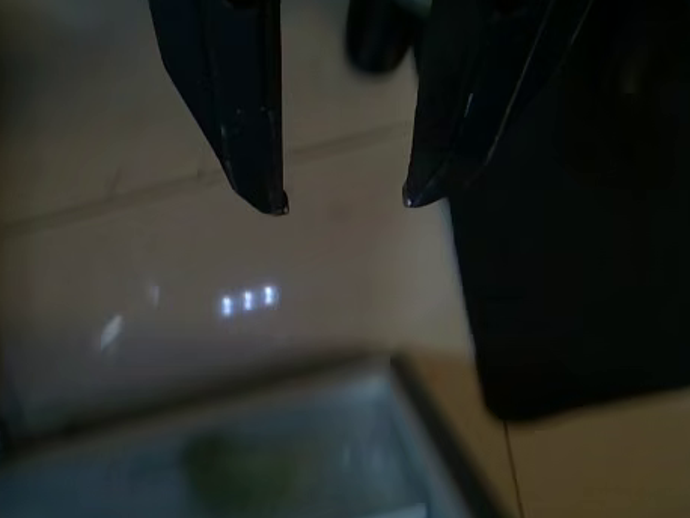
Question: If I'm looking through this camera, how far away is point (354, 50) (mm)? A rough figure will do. Just the number.
Answer: 660

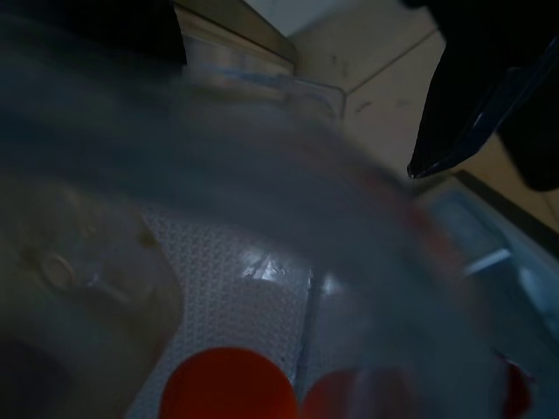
Question: If I'm looking through this camera, how far away is point (507, 238) (mm)? A rough figure will do. Just the number.
Answer: 426

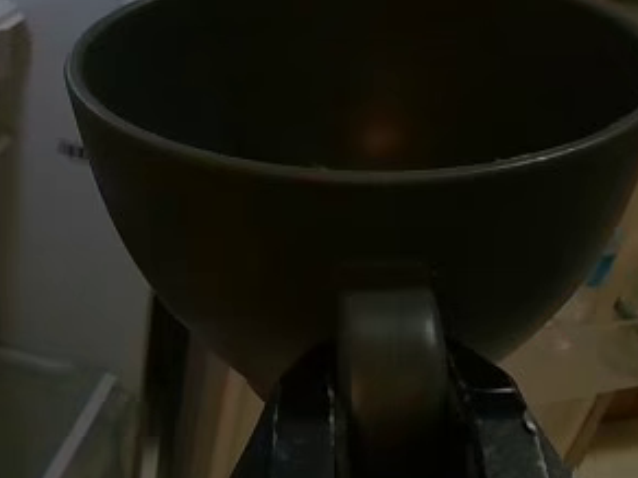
Question: If I'm looking through this camera, how far away is point (265, 36) (mm)? A rough figure will do. Just the number.
Answer: 168

